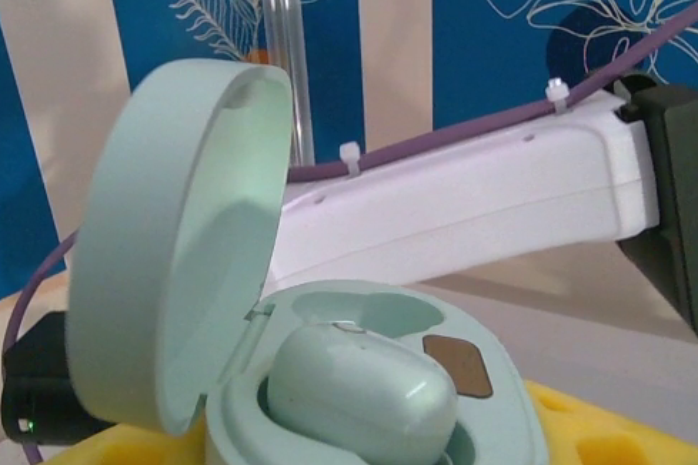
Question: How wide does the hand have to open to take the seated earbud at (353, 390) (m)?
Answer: 0.013 m

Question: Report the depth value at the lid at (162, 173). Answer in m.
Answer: 0.053 m

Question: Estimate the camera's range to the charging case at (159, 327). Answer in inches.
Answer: 2.1 in

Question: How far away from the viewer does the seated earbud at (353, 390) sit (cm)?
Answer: 6.0 cm

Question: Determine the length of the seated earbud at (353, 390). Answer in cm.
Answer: 2.2 cm

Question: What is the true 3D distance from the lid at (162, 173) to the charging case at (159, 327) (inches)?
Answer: 0.6 in

